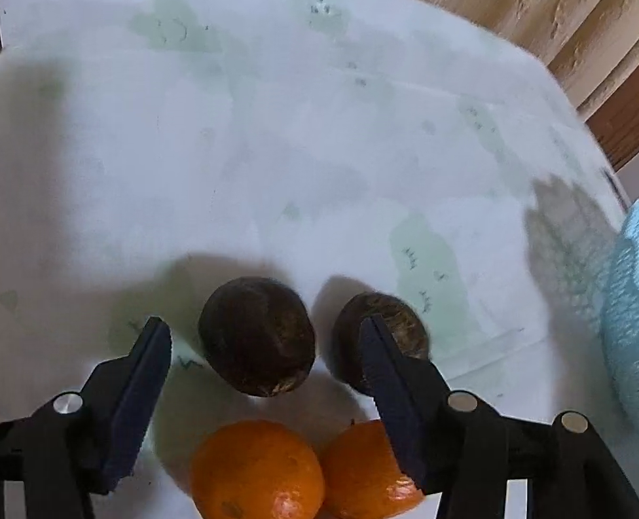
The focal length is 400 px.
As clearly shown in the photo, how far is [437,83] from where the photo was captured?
28.0cm

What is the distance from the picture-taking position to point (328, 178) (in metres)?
0.19

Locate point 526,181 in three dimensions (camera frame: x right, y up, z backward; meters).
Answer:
(0.160, 0.055, -0.275)

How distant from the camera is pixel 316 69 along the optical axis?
22.5cm

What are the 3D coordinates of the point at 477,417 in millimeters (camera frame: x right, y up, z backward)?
(34, -33, -76)

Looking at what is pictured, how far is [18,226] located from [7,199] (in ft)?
0.04

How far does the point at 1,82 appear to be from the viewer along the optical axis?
135 mm

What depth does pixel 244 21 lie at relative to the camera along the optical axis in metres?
0.22

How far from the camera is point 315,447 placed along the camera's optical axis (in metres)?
0.14

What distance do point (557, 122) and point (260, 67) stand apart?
344mm

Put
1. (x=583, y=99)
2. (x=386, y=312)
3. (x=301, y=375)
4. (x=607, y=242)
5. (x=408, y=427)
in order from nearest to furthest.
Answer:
1. (x=408, y=427)
2. (x=301, y=375)
3. (x=386, y=312)
4. (x=607, y=242)
5. (x=583, y=99)

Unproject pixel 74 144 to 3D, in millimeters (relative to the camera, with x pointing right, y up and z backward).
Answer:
(-102, 47, -142)

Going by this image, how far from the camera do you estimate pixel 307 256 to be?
0.17 metres

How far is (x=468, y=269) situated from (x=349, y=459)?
0.13 m

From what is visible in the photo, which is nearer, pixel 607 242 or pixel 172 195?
pixel 172 195

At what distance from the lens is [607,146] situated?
1.56 m

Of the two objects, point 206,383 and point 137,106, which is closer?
point 206,383

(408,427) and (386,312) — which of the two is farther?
(386,312)

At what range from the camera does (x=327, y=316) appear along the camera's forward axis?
15.8 centimetres

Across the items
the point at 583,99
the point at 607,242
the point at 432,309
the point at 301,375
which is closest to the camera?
the point at 301,375

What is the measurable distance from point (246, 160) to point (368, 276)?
0.245 ft

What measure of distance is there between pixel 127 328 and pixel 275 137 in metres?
0.11

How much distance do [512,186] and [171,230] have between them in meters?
0.23
